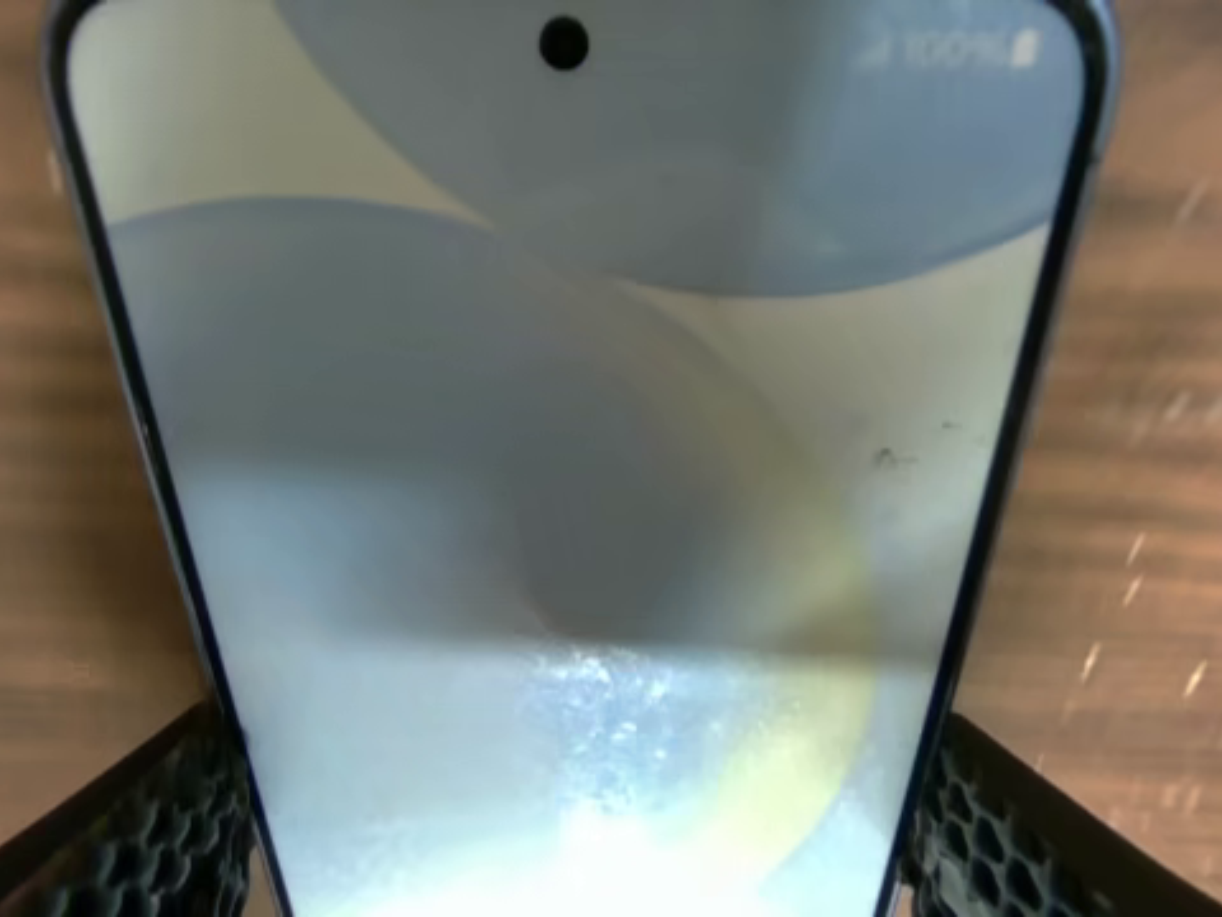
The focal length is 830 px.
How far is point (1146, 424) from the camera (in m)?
0.078
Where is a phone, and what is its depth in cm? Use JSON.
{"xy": [581, 271], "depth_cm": 6.3}
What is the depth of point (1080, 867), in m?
0.063
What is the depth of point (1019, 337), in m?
0.064
